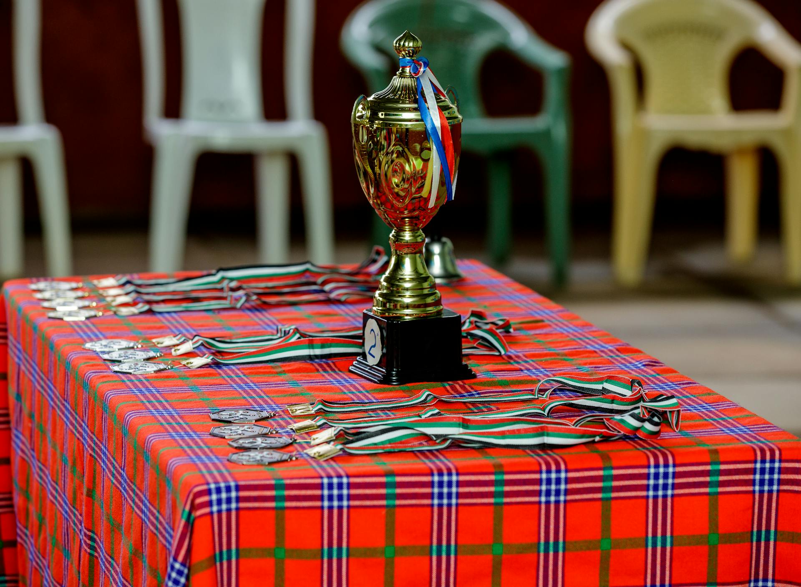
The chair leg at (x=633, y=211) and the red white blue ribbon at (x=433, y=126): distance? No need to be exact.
~2.8 meters

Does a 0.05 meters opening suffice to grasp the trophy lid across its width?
No

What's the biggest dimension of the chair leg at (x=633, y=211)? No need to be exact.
~0.3 meters

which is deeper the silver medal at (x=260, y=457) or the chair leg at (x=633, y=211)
The chair leg

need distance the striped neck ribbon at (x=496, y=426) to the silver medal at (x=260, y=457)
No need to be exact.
~0.2 meters

